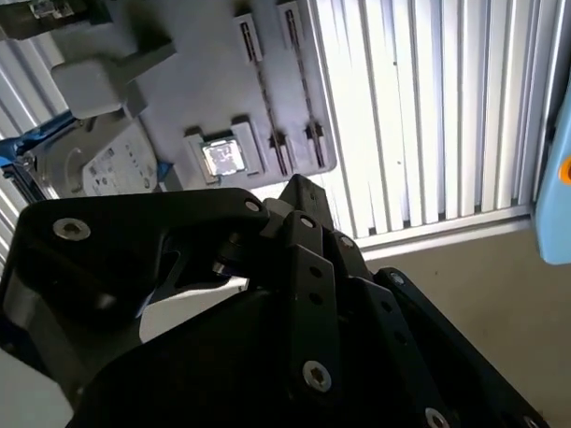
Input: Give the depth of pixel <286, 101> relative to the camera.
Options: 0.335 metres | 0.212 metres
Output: 0.335 metres
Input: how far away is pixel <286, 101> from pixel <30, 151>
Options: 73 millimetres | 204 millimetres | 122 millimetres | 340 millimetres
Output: 204 millimetres
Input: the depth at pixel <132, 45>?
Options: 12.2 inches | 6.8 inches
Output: 12.2 inches
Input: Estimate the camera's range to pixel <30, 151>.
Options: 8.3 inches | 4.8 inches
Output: 8.3 inches
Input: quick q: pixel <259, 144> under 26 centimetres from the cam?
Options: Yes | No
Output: No
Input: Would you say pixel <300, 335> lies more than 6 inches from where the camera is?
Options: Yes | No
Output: No
